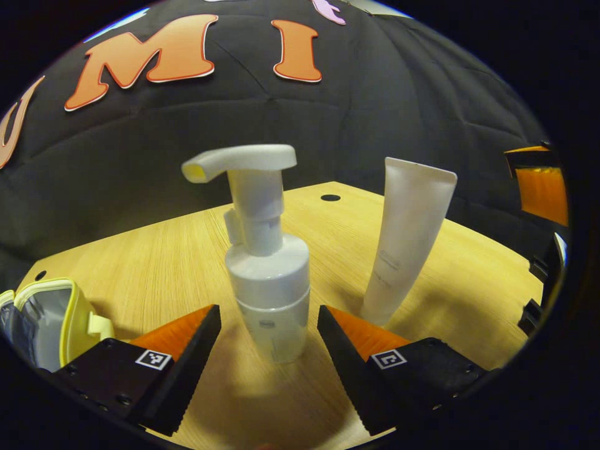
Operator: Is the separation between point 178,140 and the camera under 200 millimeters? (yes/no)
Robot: No
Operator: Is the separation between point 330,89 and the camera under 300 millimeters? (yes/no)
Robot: No
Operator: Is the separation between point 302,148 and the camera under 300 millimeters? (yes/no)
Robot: No
